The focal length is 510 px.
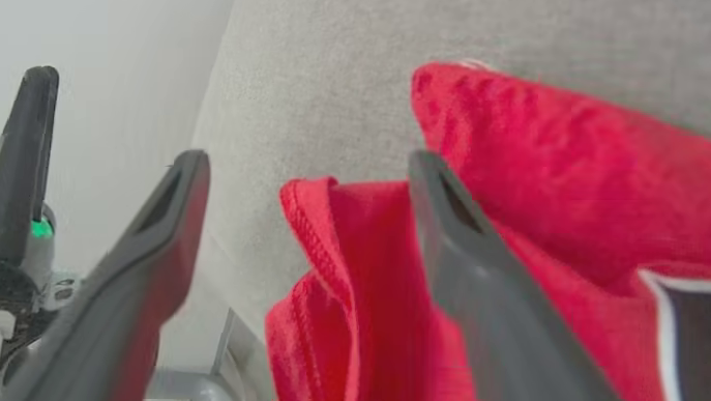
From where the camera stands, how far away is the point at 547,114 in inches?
6.58

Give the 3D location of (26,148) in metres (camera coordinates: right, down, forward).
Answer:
(-0.154, -0.023, 0.221)

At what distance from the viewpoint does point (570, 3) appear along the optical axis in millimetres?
180

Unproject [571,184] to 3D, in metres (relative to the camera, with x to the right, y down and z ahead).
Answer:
(0.066, -0.005, 0.163)

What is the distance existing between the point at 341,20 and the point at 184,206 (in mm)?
253

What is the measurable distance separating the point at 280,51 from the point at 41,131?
197 millimetres

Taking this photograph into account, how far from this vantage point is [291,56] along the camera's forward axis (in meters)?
0.363

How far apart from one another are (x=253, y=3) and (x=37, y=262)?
0.323 meters

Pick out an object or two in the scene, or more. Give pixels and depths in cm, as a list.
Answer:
- garment (576, 164): 16.2 cm

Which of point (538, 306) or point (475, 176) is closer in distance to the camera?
point (538, 306)

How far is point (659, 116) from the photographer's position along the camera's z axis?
15.1cm

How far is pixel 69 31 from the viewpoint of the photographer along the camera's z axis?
2.172ft

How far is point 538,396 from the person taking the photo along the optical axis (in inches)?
2.65

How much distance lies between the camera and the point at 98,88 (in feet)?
2.316

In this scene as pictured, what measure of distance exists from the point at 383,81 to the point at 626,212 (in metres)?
0.141

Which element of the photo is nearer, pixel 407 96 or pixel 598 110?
pixel 598 110

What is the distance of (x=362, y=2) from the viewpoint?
11.57 inches
